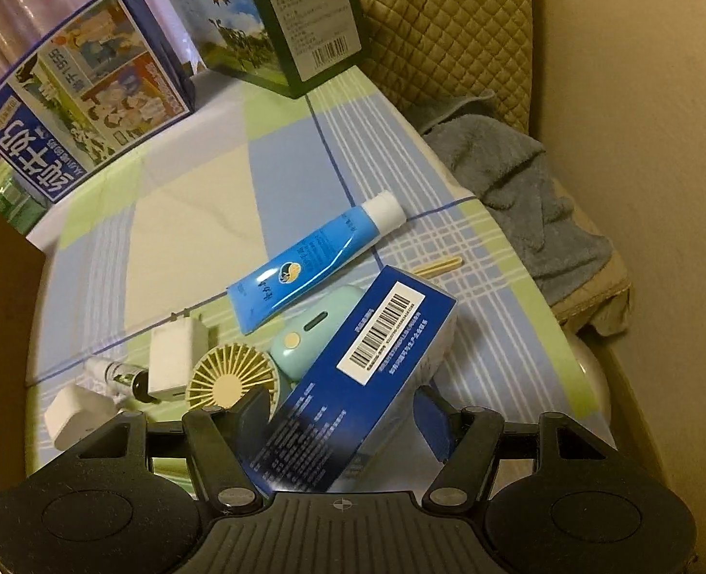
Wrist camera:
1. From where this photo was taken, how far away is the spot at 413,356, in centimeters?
15.0 centimeters
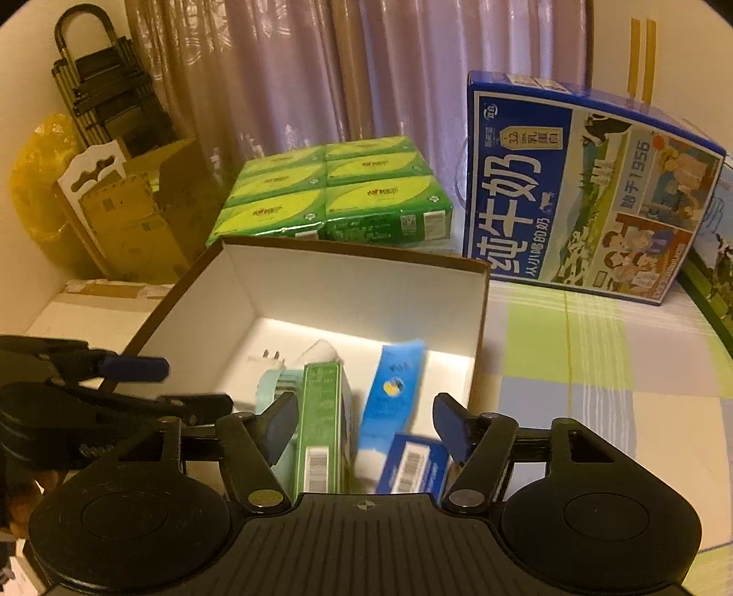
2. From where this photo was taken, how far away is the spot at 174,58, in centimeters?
103.8 centimeters
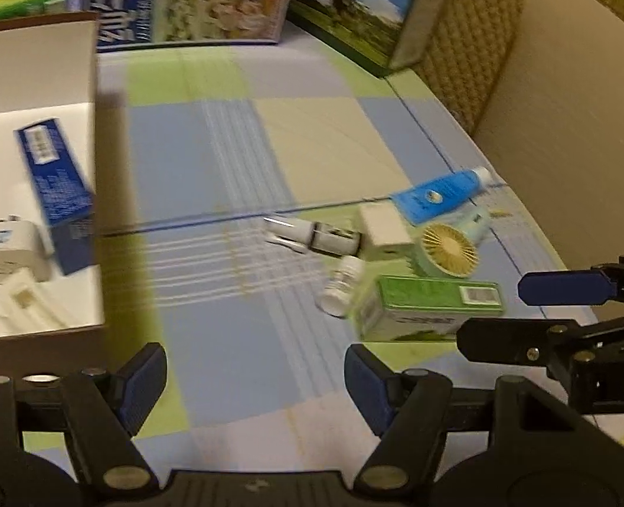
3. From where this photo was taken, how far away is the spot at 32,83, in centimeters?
37.3 centimeters
